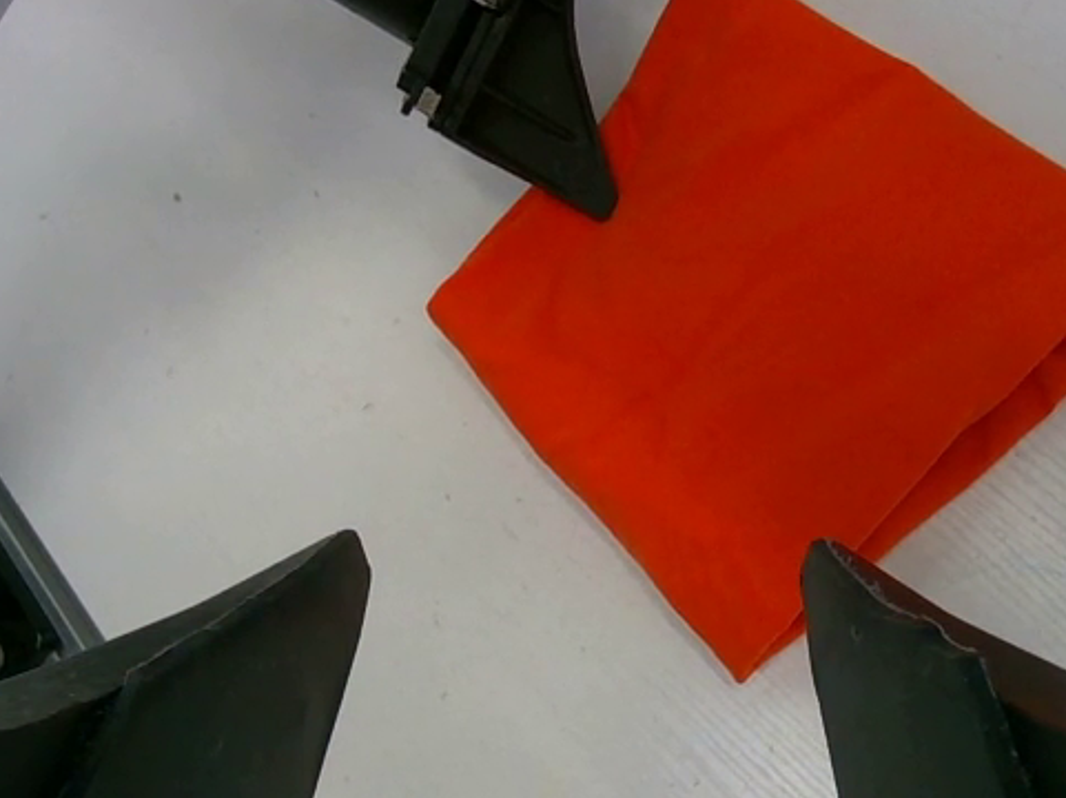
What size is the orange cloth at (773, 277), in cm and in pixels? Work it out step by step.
Physical size ~ 20.6 cm
Edge pixels: (556, 469), (967, 108)
Size in the image = sqrt((967 - 556)**2 + (469 - 108)**2) = 547 px
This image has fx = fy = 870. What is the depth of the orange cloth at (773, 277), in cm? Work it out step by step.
Depth = focal length * physical size / size in the image = 870 * 20.6 / 547 = 32.8 cm
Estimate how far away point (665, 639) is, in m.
0.354
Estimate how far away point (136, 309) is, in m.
0.505
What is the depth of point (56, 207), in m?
0.549
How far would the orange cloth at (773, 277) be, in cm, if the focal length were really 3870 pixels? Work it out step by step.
Depth = focal length * physical size / size in the image = 3870 * 20.6 / 547 = 145.7 cm
